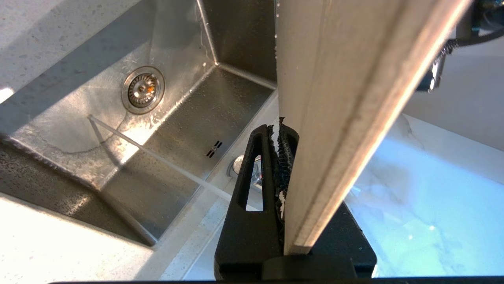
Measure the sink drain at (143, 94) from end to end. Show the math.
Actual span ~ 11.1 cm
Edges: (143, 66), (143, 113)
Span in the image = 113 - 66 = 47 px
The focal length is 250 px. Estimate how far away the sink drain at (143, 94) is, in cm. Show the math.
Distance = focal length * actual span / span in the image = 250 * 11.1 / 47 = 59.0 cm
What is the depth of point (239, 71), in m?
0.73
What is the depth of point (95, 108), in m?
0.51
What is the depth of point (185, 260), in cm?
58.4
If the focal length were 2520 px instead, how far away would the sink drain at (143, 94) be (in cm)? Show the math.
Distance = focal length * actual span / span in the image = 2520 * 11.1 / 47 = 595.1 cm
